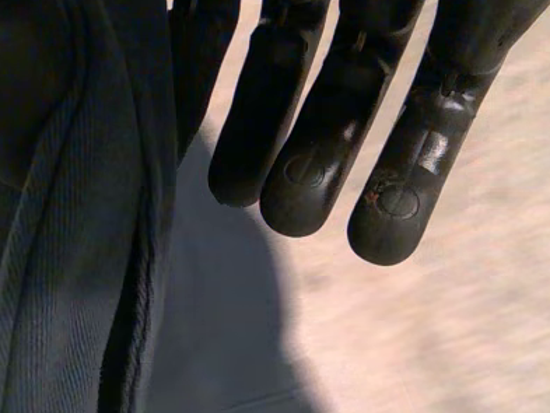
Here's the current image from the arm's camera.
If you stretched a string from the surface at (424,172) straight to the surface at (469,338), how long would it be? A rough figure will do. about 21 in
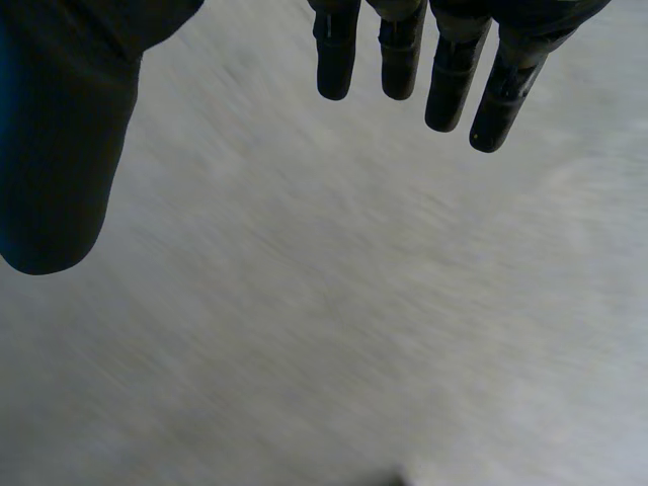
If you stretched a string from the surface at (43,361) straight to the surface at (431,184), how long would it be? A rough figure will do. about 29 in
